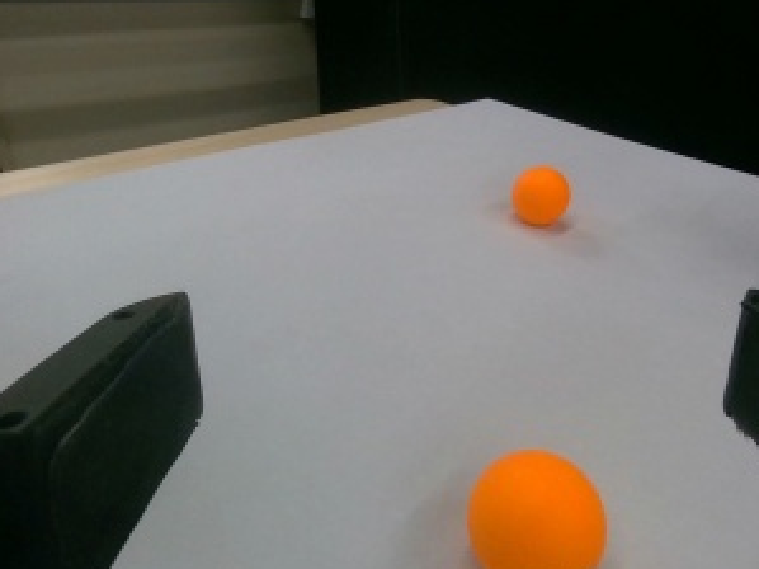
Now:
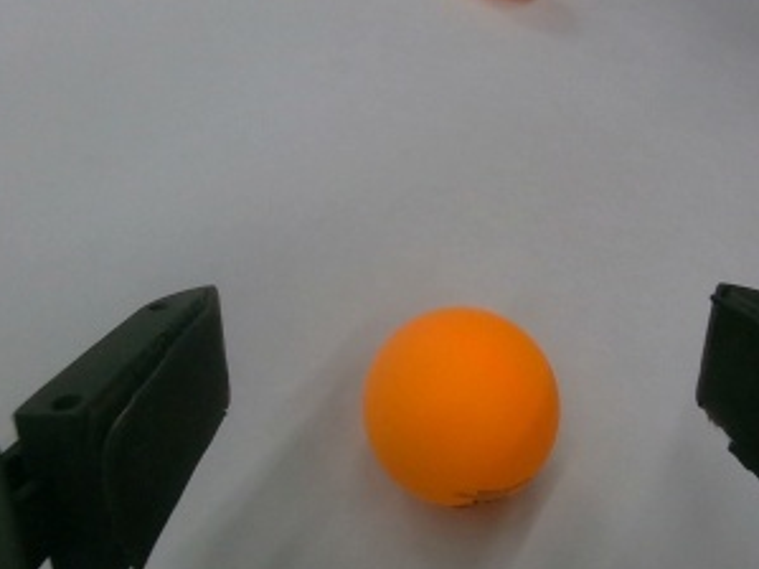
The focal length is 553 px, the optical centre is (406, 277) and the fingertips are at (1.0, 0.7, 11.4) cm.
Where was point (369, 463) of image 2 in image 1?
[472, 561]
